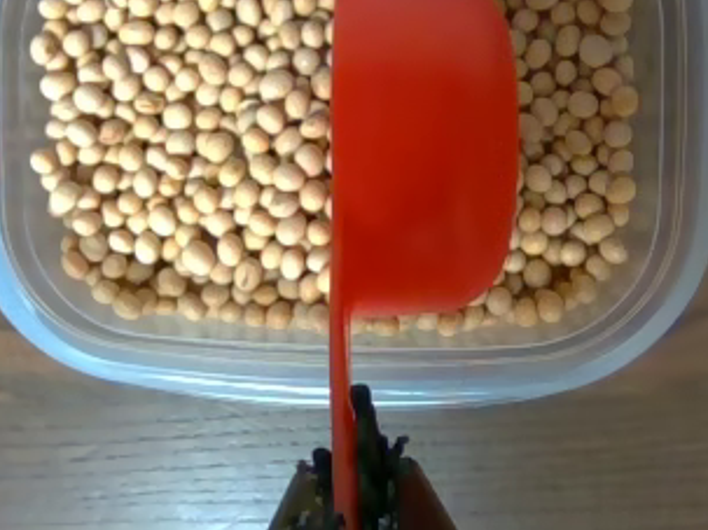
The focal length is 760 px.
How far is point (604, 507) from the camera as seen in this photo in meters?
0.229

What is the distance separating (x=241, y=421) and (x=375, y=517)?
0.539ft

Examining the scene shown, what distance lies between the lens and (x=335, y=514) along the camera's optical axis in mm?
85

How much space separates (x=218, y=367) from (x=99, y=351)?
2.7 cm

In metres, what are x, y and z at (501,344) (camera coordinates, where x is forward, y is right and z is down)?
(0.169, 0.032, 0.018)

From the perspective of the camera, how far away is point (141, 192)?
178mm

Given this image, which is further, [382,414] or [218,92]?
[382,414]

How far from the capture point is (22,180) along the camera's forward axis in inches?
6.73

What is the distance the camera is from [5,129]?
0.550ft

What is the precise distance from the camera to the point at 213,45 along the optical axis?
0.177m

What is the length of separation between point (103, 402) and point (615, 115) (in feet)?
0.573

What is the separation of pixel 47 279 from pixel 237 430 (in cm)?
8.8

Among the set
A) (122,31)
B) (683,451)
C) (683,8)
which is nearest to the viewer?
(683,8)

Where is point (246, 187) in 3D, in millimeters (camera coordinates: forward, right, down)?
(174, -25, -18)

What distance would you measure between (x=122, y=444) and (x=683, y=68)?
0.634 feet

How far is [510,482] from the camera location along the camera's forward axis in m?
0.231

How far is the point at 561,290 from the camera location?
17.3cm

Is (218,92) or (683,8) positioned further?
(218,92)

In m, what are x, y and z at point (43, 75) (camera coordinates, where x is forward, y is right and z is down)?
(0.172, -0.072, -0.044)

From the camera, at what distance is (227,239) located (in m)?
0.177

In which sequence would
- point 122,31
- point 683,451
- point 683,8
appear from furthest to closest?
1. point 683,451
2. point 122,31
3. point 683,8

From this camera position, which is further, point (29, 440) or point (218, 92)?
point (29, 440)

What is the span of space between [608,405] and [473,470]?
0.045 meters
